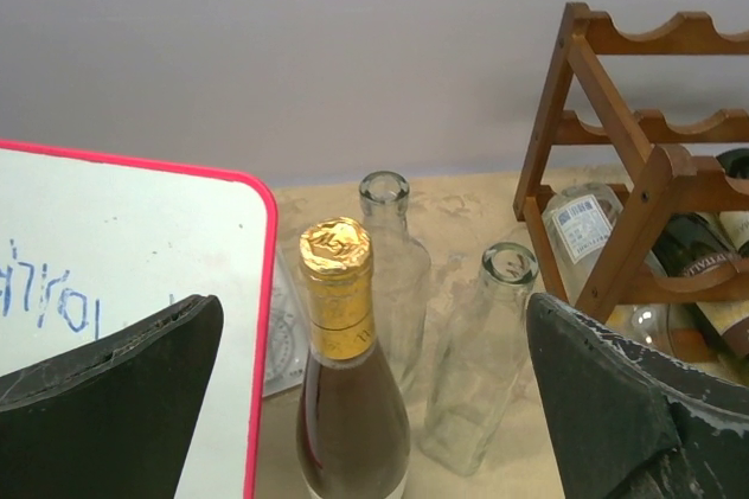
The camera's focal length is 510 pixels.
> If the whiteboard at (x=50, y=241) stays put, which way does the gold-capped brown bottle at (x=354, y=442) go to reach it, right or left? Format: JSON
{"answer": "left"}
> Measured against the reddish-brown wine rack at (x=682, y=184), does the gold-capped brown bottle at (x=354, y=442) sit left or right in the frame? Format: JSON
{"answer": "left"}
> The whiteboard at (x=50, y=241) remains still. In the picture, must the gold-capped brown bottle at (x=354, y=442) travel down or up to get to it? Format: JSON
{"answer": "up"}
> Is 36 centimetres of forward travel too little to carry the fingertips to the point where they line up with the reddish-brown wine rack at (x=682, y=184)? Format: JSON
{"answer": false}
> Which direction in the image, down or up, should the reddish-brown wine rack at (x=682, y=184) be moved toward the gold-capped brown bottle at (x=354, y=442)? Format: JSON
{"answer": "down"}
